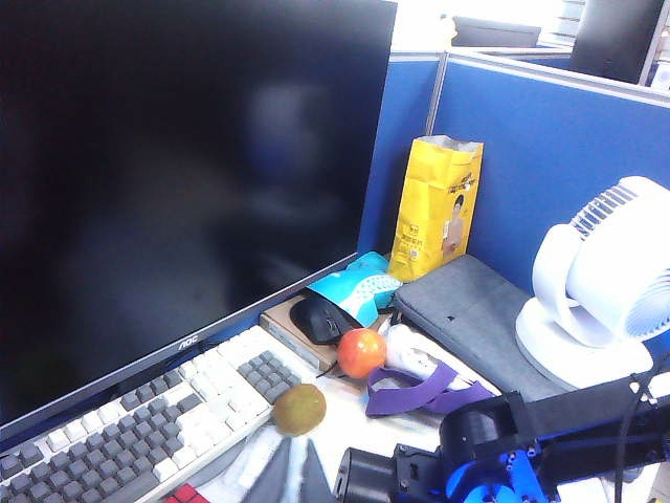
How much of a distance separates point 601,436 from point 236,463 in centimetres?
44.0

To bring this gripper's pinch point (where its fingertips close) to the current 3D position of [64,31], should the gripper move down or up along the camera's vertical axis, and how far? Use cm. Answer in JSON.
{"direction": "up", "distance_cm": 17.9}

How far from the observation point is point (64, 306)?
1.274 ft

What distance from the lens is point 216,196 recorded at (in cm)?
46.6

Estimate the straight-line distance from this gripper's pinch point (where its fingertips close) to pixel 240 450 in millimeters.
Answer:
572

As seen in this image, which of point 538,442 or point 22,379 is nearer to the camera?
point 538,442

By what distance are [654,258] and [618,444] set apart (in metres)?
0.394

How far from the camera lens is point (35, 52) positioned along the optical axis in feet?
0.976

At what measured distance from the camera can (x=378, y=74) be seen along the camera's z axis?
59.3cm

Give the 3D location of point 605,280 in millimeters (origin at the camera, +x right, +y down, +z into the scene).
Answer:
(347, 37, 634)

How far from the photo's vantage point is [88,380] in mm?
441

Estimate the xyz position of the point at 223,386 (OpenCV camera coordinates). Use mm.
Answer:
(-165, 182, 651)

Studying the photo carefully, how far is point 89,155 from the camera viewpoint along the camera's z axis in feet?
1.156

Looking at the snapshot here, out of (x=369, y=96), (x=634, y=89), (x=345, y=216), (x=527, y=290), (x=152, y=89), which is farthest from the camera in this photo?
(x=527, y=290)

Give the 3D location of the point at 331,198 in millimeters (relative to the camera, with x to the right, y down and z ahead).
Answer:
(-17, -71, 624)

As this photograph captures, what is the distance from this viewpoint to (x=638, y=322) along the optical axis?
0.654 metres

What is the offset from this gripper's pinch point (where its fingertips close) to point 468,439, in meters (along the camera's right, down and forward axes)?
(0.095, 0.091, 0.235)

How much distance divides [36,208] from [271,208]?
9.54 inches

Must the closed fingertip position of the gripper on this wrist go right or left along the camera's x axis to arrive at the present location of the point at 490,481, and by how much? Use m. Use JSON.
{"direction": "right", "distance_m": 0.104}

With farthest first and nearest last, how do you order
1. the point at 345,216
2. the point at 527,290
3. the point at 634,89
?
1. the point at 527,290
2. the point at 634,89
3. the point at 345,216

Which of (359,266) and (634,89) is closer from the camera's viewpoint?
(634,89)

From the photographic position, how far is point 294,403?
2.029ft

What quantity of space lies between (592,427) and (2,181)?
41.5 centimetres

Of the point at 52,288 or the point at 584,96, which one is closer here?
the point at 52,288

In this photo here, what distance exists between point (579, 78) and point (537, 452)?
0.690m

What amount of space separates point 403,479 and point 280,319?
50.5 cm

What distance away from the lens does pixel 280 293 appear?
2.044 ft
